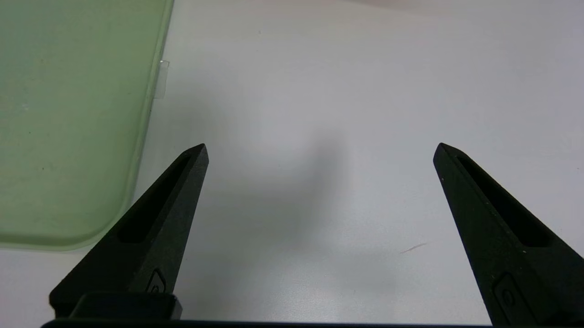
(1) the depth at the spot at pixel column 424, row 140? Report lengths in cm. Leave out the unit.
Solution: 23.5
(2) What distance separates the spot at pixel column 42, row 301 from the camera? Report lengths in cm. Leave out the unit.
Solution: 17.4
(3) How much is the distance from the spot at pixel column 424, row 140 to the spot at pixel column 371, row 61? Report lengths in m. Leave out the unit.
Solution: 0.079
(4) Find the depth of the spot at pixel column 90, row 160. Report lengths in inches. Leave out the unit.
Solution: 7.7
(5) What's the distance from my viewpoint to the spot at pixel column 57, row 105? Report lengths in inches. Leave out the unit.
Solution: 7.9
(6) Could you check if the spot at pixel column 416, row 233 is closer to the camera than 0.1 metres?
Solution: No.
